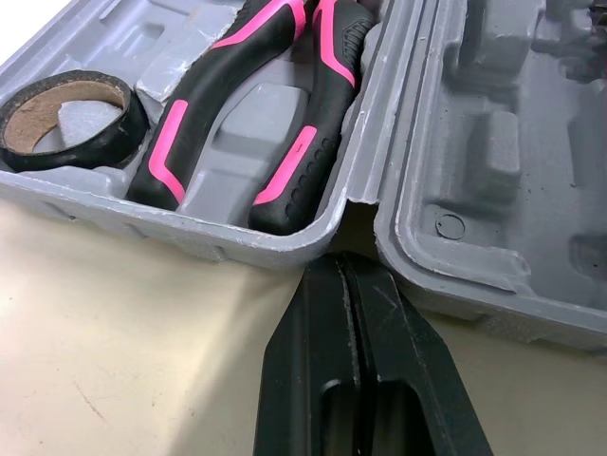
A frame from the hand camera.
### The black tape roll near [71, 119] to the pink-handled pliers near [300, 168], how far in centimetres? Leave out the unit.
7.6

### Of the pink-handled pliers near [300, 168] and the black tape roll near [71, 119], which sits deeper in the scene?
black tape roll

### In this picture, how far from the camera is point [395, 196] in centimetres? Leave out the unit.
8.1

